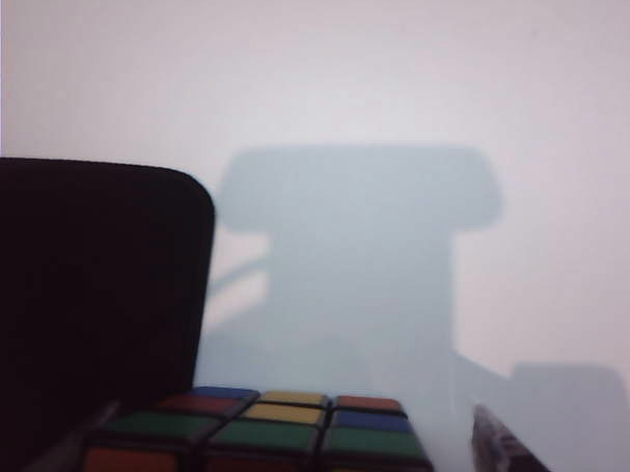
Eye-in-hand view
* **lateral gap to the cube at (261, 431):** Left by 0.005 m.
* **the cube at (261, 431) camera depth:** 0.089 m.
